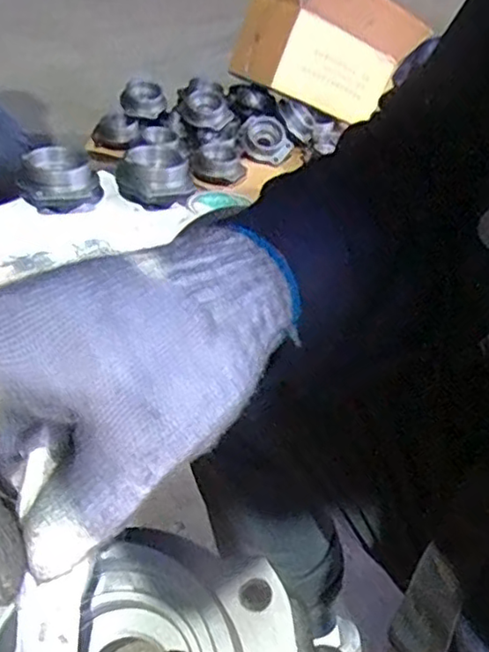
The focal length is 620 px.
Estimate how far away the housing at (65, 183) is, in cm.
82.7
